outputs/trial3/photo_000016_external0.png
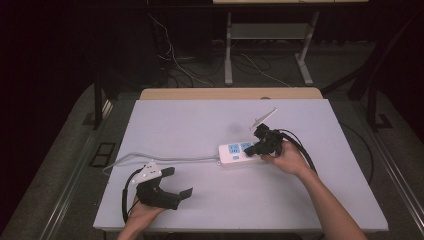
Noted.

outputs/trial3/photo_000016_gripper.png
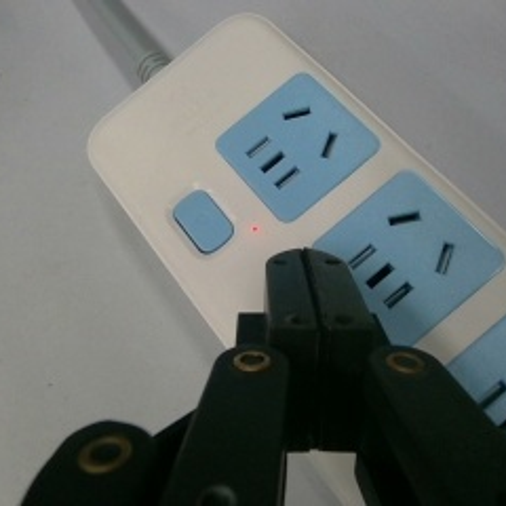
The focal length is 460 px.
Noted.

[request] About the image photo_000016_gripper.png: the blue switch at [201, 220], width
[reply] Best guess: 1.2 cm.
